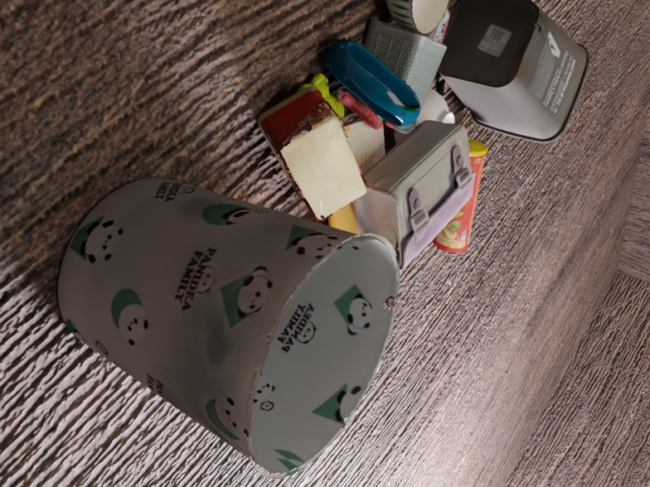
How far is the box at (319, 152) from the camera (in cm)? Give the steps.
Edge pixels: (284, 99), (345, 206)
Actual size parallel to the image plane ≈ 15.1 cm
Apparent size = √((345 − 284)² + (206 − 99)²) = 123 px
Focal length ≈ 760 px
Distance = focal length × actual size ÷ apparent size = 760 × 15.1 ÷ 123 = 93.3 cm
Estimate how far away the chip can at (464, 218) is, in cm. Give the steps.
Edge pixels: (485, 144), (447, 252)
Actual size parallel to the image plane ≈ 21.7 cm
Apparent size = √((485 − 447)² + (252 − 144)²) = 114 px
Distance = focal length × actual size ÷ apparent size = 760 × 21.7 ÷ 114 = 144.7 cm
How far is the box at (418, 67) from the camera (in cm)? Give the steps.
Edge pixels: (446, 8), (450, 122)
Actual size parallel to the image plane ≈ 17.0 cm
Apparent size = √((450 − 446)² + (122 − 8)²) = 114 px
Distance = focal length × actual size ÷ apparent size = 760 × 17.0 ÷ 114 = 113.3 cm
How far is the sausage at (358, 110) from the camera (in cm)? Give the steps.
Edge pixels: (339, 92), (382, 127)
Actual size parallel to the image plane ≈ 7.6 cm
Apparent size = √((382 − 339)² + (127 − 92)²) = 55 px
Distance = focal length × actual size ÷ apparent size = 760 × 7.6 ÷ 55 = 105.0 cm
